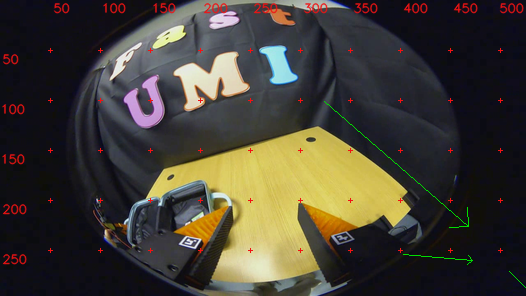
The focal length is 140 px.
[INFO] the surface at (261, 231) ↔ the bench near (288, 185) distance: 21.1 cm
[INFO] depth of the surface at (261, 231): 32.0 cm
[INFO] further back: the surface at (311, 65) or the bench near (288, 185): the surface at (311, 65)
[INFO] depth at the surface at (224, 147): 76.6 cm
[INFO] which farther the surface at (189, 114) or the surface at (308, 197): the surface at (189, 114)
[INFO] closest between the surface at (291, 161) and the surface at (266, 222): the surface at (266, 222)
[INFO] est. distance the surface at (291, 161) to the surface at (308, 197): 22.1 cm
